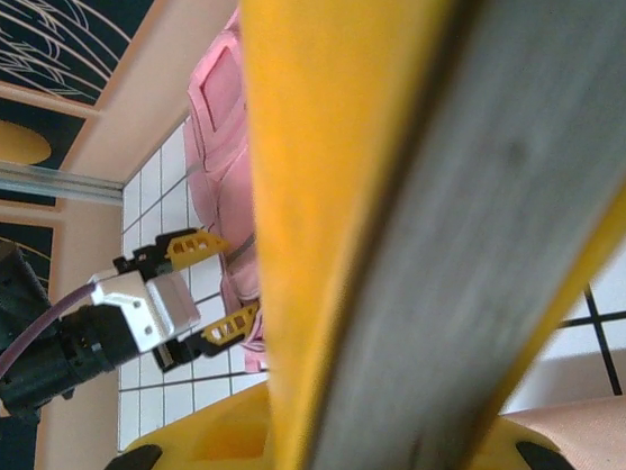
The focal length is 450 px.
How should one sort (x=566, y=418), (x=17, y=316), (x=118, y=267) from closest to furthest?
(x=566, y=418) → (x=17, y=316) → (x=118, y=267)

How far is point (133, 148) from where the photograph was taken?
2.796ft

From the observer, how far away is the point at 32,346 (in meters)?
0.333

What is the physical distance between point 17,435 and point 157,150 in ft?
1.779

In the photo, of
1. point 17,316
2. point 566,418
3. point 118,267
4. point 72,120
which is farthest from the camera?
point 72,120

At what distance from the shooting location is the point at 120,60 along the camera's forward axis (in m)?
0.628

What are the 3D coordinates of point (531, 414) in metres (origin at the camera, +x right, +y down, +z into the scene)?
(0.120, 0.099, 0.240)

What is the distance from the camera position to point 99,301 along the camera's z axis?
0.308m

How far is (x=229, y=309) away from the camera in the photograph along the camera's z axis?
43.5 cm

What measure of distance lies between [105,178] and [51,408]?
45.9cm

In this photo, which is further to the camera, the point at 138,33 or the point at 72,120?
the point at 72,120

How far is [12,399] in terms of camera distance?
328 mm

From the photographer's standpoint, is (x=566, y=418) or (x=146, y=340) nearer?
(x=566, y=418)

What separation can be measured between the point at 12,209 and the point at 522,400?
945mm

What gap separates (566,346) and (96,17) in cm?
61.5

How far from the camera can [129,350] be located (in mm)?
351

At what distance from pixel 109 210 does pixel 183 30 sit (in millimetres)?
530

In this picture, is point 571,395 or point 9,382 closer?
point 571,395

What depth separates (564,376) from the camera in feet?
0.805

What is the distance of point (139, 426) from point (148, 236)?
12.28 inches

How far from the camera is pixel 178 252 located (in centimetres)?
39.0

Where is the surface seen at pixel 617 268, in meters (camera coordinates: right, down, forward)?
(0.163, 0.018, 0.231)

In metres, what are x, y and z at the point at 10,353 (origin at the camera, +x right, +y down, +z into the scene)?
(-0.209, 0.082, 0.310)
